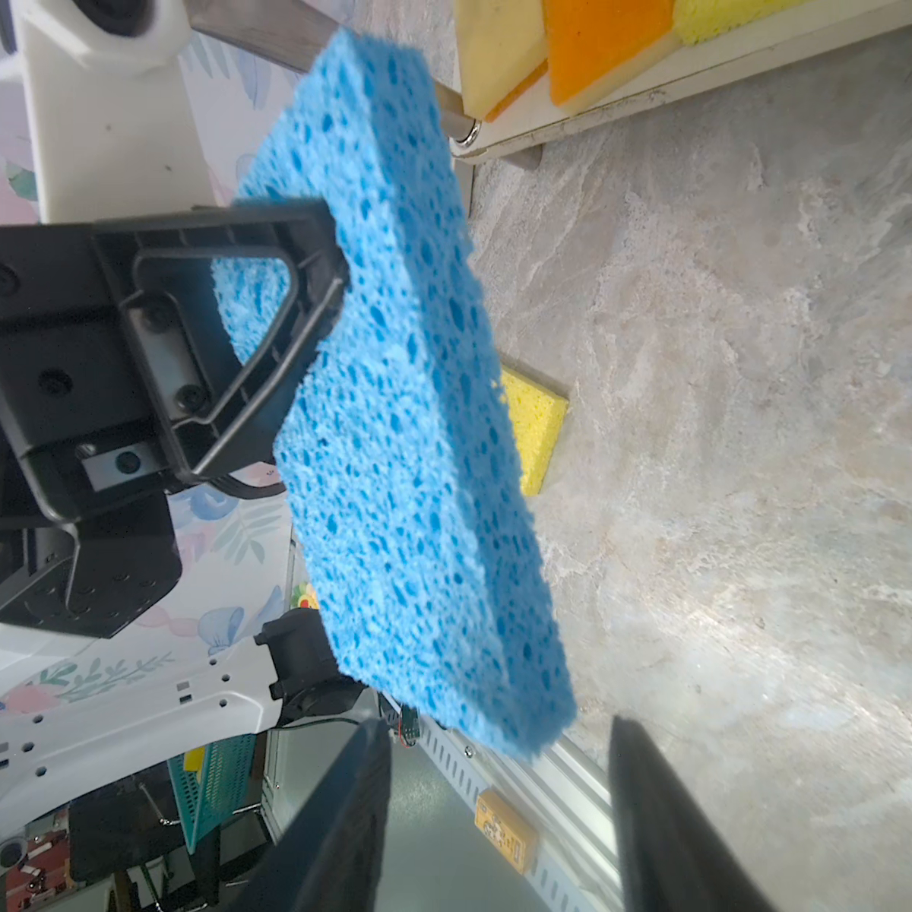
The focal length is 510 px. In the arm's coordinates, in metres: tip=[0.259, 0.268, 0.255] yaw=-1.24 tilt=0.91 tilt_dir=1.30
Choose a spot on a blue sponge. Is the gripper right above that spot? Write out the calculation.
Blue sponge: at (397, 448)
Where the gripper would land: (536, 724)
Offset right in the picture: about -0.024 m
Offset up in the picture: about 0.053 m
Picture right, in the arm's axes = (cos(yaw), sin(yaw)) = (cos(-1.24), sin(-1.24)) = (0.325, -0.946)
Picture up, in the arm's axes = (-sin(yaw), cos(yaw)) = (0.946, 0.325)
Move = offset right * picture right + offset up * picture up = -0.024 * (0.325, -0.946) + 0.053 * (0.946, 0.325) = (0.042, 0.040) m
Target = tip + move = (0.259, 0.268) + (0.042, 0.040) = (0.301, 0.308) m
Length of the move = sqrt(0.042^2 + 0.040^2) = 0.058 m
Lined up (within 0.02 m)? 0.058 >= 0.02, so no
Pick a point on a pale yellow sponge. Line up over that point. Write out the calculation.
Pale yellow sponge: at (539, 410)
Where the gripper would land: (536, 724)
Offset right in the picture: about -0.188 m
Offset up in the picture: about 0.084 m
Picture right, in the arm's axes = (cos(yaw), sin(yaw)) = (cos(-1.24), sin(-1.24)) = (0.325, -0.946)
Picture up, in the arm's axes = (-sin(yaw), cos(yaw)) = (0.946, 0.325)
Move = offset right * picture right + offset up * picture up = -0.188 * (0.325, -0.946) + 0.084 * (0.946, 0.325) = (0.018, 0.205) m
Target = tip + move = (0.259, 0.268) + (0.018, 0.205) = (0.277, 0.473) m
Length of the move = sqrt(0.018^2 + 0.205^2) = 0.206 m
Lined up before moving (within 0.02 m)? 0.206 >= 0.02, so no
